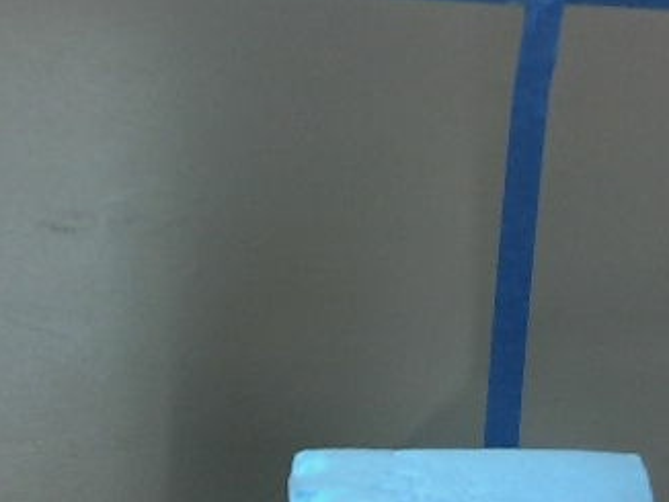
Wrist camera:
<question>Can you tell me which is farther away, point <329, 488> or point <89, 470>? Answer in a sentence.</question>
<answer>It's point <89, 470>.</answer>
<question>Estimate the camera's range to point <247, 111>. Roughly is fine. Answer in a sentence.</question>
<answer>The camera is 261 millimeters from point <247, 111>.</answer>
<question>Need depth of point <663, 285> from the camera. Roughly is fine. Answer in a sentence.</question>
<answer>Point <663, 285> sits about 261 millimeters away.</answer>
<question>I need to know: is point <189, 421> over 100 millimeters from the camera? Yes or no?</question>
<answer>yes</answer>
<question>Say the depth of point <491, 275>. Roughly is fine. Answer in a sentence.</question>
<answer>Its depth is about 264 millimeters.</answer>
<question>I'd like the distance from the camera to point <637, 431>. Roughly is fine. Answer in a sentence.</question>
<answer>The camera is 267 millimeters from point <637, 431>.</answer>
